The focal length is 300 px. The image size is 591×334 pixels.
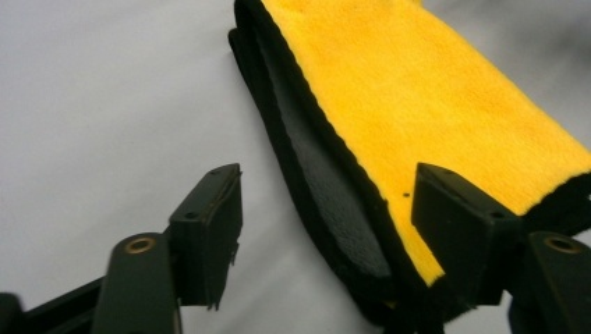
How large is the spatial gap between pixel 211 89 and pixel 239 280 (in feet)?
0.38

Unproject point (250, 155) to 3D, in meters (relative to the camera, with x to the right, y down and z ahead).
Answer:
(-0.026, -0.007, 0.170)

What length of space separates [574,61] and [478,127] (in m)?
0.15

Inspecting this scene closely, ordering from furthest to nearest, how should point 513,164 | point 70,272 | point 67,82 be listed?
point 67,82, point 513,164, point 70,272

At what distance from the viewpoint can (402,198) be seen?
145 millimetres

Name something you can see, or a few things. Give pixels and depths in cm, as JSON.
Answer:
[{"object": "yellow cloth", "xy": [431, 105], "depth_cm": 17.6}]

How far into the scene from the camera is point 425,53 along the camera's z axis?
7.47 inches

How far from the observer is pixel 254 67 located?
18.3 centimetres

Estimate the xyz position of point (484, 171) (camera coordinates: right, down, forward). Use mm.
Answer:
(97, 2, 155)

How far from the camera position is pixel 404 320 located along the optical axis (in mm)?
116

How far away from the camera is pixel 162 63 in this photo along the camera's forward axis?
194 mm

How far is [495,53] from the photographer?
0.23 m

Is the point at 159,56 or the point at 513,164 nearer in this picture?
the point at 513,164

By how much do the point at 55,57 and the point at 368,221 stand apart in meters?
0.21

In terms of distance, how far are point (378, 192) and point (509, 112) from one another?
99 mm

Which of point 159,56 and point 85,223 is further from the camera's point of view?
point 159,56

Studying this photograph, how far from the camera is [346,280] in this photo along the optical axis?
139 millimetres

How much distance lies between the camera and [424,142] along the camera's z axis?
6.39 inches
